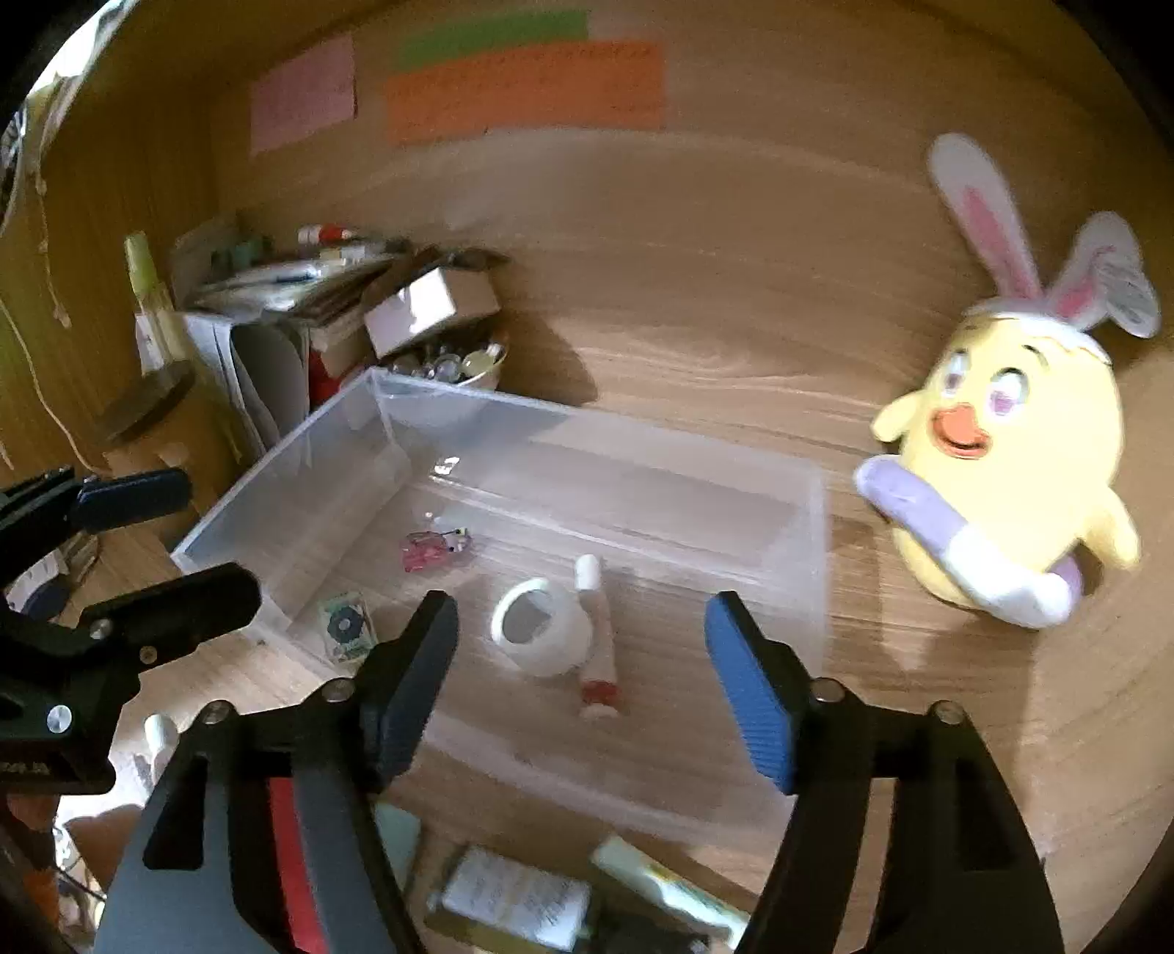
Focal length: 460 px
(1) Let's figure out how wide the white tape roll at (556, 637) is. (Unit: millimetres) Leave out the unit.
Solution: 45
(2) Estimate the camera's range to the white tape roll at (556, 637). (Unit: millimetres) Leave out the unit.
Solution: 172
